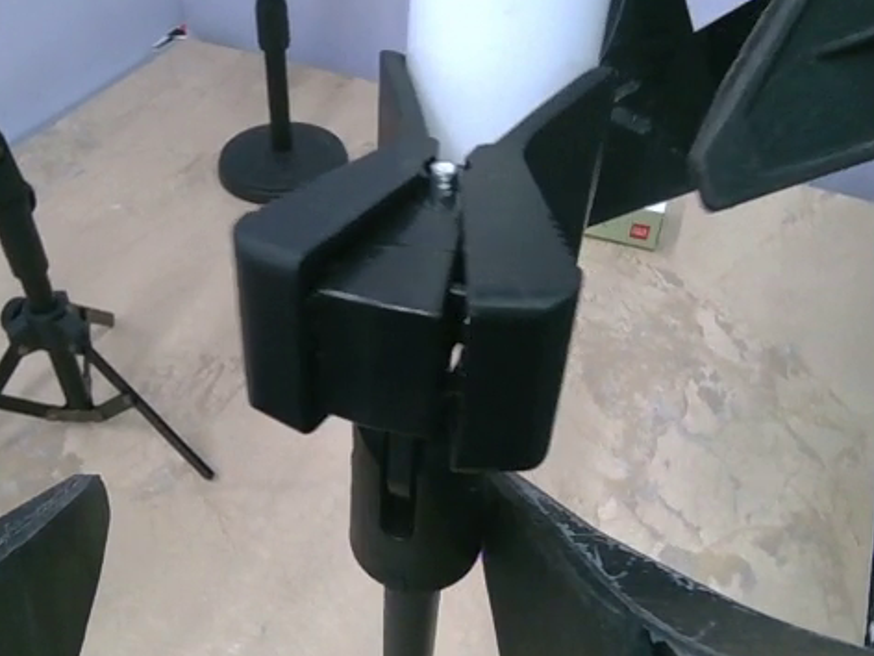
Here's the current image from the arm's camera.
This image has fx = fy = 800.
The microphone located at (x=511, y=13) is the target; the vertical direction the clip located at (x=410, y=299) needs to travel in the image is up.
From the jaws, the clip located at (x=410, y=299) is off to the right as seen in the photo.
From the microphone located at (x=511, y=13), the jaws are off to the left as seen in the photo.
